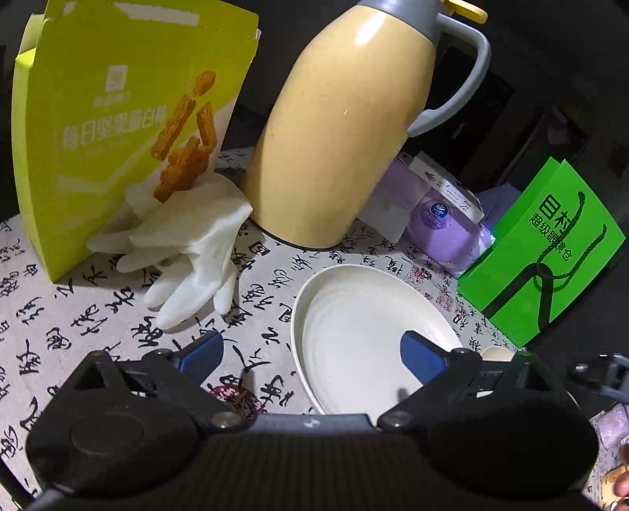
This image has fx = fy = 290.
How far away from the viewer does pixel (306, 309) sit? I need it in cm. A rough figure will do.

25

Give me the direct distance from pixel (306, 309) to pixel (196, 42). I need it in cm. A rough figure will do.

24

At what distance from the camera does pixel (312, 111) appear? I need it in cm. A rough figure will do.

24

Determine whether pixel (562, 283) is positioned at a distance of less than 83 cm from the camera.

Yep.

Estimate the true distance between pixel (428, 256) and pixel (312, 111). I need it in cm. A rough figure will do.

33

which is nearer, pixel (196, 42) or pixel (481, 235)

pixel (196, 42)

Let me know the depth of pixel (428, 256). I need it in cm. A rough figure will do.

47

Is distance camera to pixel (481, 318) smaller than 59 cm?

Yep.

